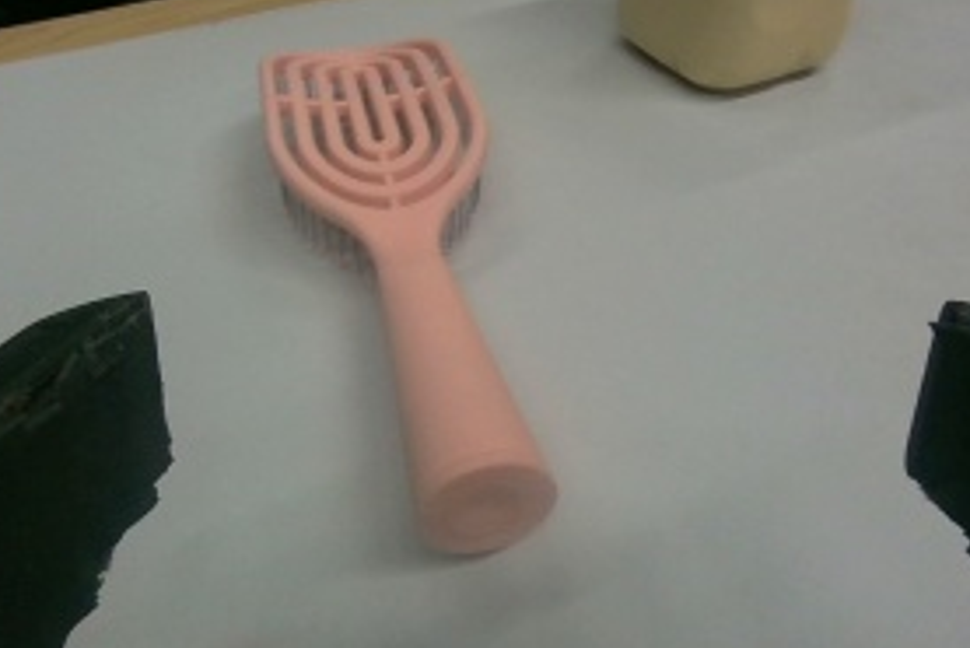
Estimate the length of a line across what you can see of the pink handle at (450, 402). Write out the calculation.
True span: about 2.4 cm
Edge pixels: (400, 411), (508, 393)
Apparent span = sqrt((508 - 400)^2 + (411 - 393)^2) = 109 px
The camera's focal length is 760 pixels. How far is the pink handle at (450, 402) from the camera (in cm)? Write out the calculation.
Depth = focal length * true span / apparent span = 760 * 2.4 / 109 = 16.7 cm
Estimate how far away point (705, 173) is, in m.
0.29
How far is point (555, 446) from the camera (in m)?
0.20
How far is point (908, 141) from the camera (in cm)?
30.4
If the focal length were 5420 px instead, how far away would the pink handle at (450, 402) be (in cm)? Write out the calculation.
Depth = focal length * true span / apparent span = 5420 * 2.4 / 109 = 119.3 cm
